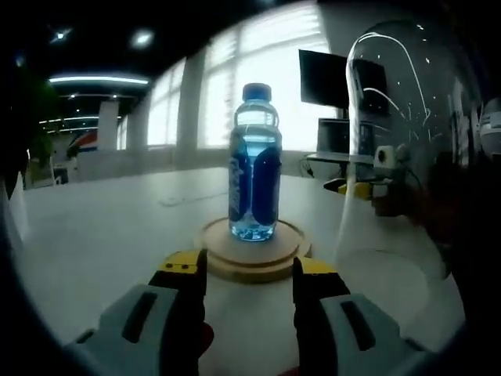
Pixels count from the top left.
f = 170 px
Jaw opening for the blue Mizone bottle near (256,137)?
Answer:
6.4 centimeters or so.
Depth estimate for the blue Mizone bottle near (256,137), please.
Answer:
About 18.8 centimeters.
